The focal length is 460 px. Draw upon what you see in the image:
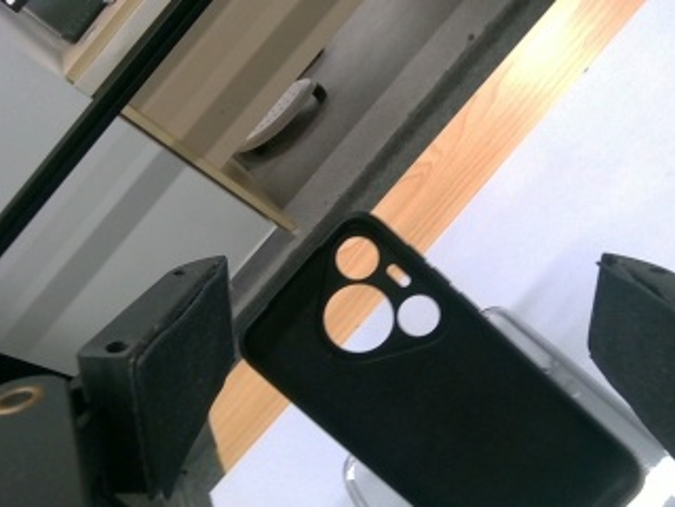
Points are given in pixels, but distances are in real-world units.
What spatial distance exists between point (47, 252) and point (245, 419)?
3.443 ft

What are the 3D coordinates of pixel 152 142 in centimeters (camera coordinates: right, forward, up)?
(-46.1, 117.1, 27.8)

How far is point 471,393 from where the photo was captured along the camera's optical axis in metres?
0.189

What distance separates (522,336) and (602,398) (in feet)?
0.169

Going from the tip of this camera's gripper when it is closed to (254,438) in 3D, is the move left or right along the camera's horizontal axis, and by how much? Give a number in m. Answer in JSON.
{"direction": "left", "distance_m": 0.082}

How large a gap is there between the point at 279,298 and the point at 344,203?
1.244 m

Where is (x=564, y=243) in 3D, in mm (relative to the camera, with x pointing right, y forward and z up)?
(133, 260, 6)

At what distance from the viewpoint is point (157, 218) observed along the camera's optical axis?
1272 mm

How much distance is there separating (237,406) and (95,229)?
3.271 ft

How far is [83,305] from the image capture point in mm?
1302

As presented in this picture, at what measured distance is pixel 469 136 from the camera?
1.222 feet

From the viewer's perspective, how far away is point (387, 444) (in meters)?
0.193

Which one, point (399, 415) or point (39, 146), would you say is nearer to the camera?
point (399, 415)

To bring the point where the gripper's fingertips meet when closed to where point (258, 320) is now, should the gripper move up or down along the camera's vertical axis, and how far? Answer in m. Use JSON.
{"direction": "down", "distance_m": 0.020}

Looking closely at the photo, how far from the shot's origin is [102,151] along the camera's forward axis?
1.131 m

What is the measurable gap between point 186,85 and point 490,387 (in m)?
1.177

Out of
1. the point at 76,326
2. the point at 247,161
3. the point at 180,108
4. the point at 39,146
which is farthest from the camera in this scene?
the point at 247,161

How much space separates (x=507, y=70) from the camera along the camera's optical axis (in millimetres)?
380

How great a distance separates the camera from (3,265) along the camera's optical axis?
3.821 feet

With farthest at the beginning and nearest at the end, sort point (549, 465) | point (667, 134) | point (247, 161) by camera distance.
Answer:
point (247, 161) > point (667, 134) > point (549, 465)

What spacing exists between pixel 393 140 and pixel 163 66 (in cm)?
67.0

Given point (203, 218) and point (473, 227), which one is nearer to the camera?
point (473, 227)

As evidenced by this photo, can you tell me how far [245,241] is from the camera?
144.1 centimetres

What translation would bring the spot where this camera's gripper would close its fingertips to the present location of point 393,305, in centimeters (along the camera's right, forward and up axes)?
(0.8, 8.0, -1.4)

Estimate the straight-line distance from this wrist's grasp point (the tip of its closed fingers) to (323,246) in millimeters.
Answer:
77

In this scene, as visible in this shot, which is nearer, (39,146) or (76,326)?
(39,146)

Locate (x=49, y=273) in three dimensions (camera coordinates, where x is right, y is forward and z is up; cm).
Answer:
(-74.3, 122.1, -5.2)
